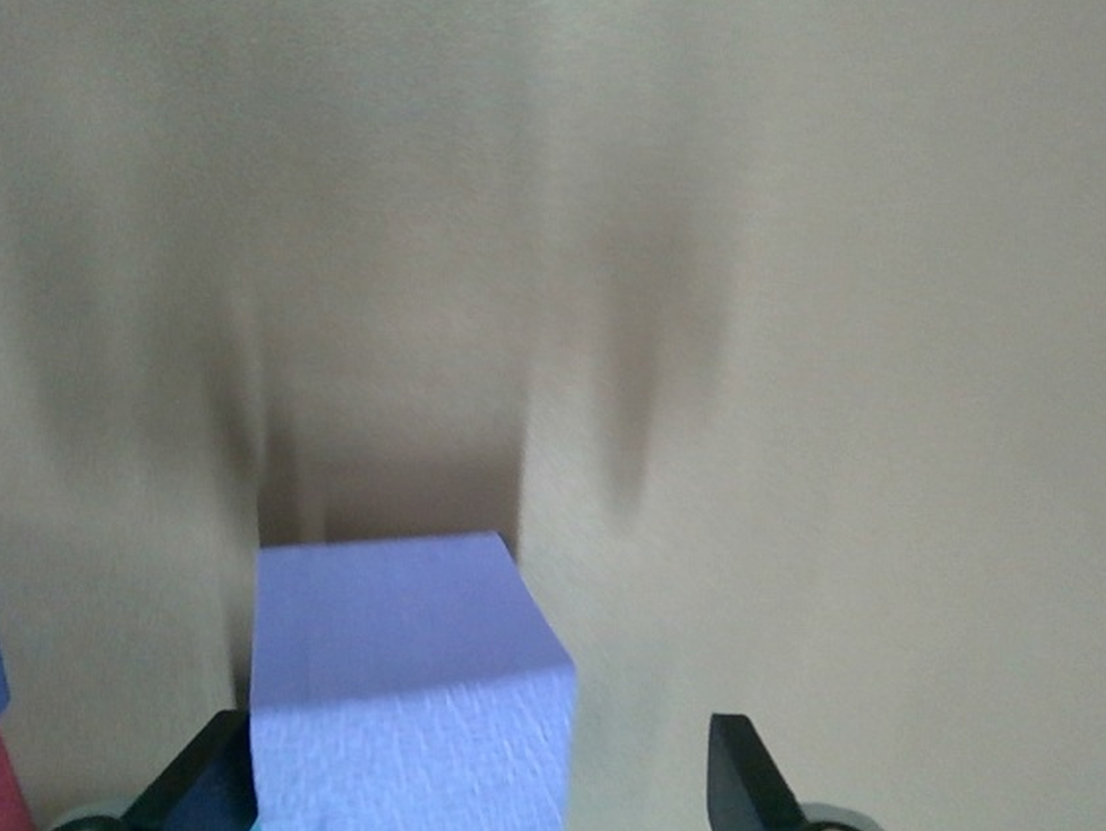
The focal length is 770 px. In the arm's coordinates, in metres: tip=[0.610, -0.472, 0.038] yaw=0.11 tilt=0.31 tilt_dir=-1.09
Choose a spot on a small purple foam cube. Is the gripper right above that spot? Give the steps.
Small purple foam cube: at (406, 721)
Spot straight below the gripper: (483, 757)
Offset right in the image ≈ -0.013 m
Offset up in the image ≈ 0.030 m
Image right, in the arm's axes = (cos(yaw), sin(yaw)) = (cos(0.11), sin(0.11)) = (0.994, 0.110)
Image up, in the arm's axes = (-sin(yaw), cos(yaw)) = (-0.110, 0.994)
Move = offset right × image right + offset up × image up = -0.013 × (0.994, 0.110) + 0.030 × (-0.110, 0.994) = (-0.016, 0.028) m
Target = tip + move = (0.610, -0.472) + (-0.016, 0.028) = (0.594, -0.444) m
Length of the move = √((-0.016)² + 0.028²) = 0.032 m
Lined up (within 0.02 m)? 0.032 ≥ 0.02, so no
